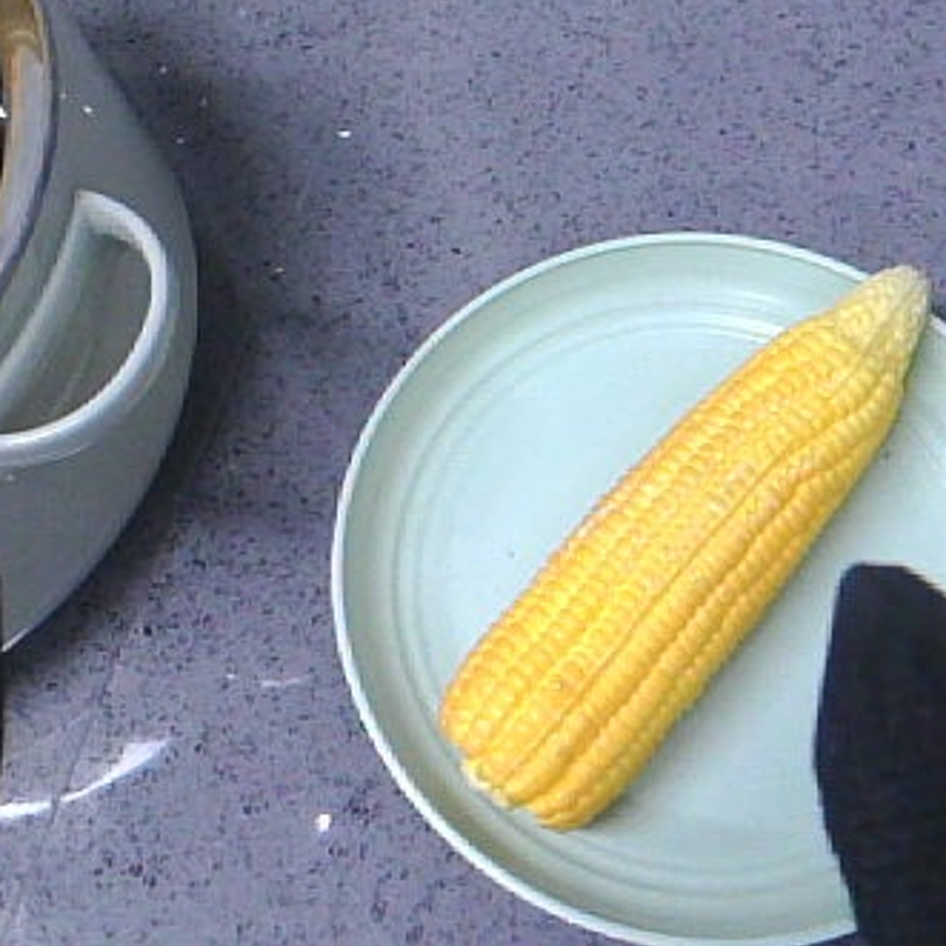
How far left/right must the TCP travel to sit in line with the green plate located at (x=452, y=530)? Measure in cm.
It comes to 1.2 cm to the right.

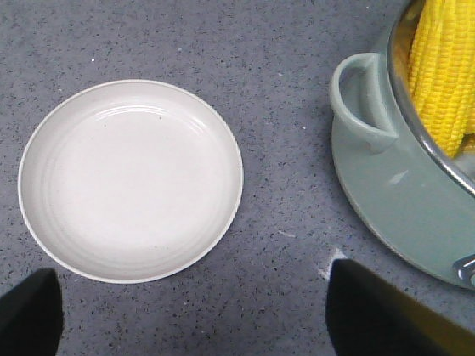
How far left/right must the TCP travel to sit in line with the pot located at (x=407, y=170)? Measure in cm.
It comes to 14.6 cm to the right.

